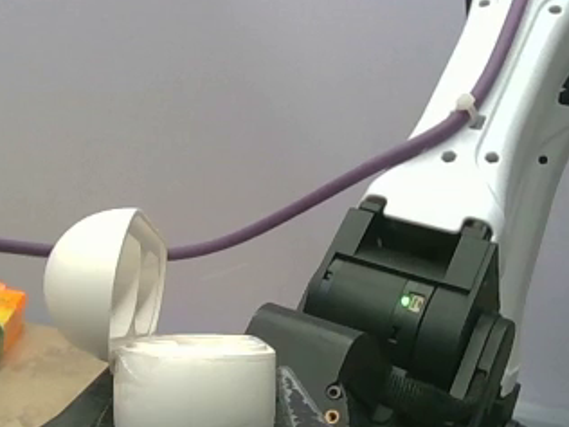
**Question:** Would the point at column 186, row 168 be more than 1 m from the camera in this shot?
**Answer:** no

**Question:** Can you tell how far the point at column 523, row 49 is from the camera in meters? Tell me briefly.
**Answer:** Its depth is about 0.350 m.

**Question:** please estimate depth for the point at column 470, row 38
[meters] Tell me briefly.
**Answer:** Estimated at 0.361 m.

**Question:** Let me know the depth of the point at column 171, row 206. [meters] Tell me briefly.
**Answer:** About 0.808 m.

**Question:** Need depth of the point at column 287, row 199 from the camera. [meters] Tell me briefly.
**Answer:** It's roughly 0.785 m from the lens.

